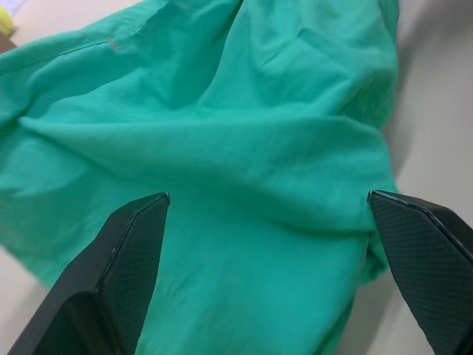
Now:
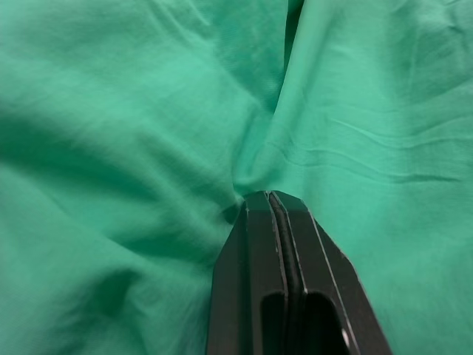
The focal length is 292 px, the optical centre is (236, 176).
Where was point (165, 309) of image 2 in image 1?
out of view
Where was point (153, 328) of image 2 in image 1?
out of view
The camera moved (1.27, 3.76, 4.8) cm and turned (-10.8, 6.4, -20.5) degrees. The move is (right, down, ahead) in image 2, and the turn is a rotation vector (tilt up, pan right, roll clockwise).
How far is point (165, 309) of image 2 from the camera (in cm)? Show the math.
Same point in image 1: out of view, so can't triangulate
Depth by eye ~ 6.6 cm
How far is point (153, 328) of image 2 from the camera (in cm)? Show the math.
Same point in image 1: out of view, so can't triangulate
Depth by eye ~ 6.4 cm
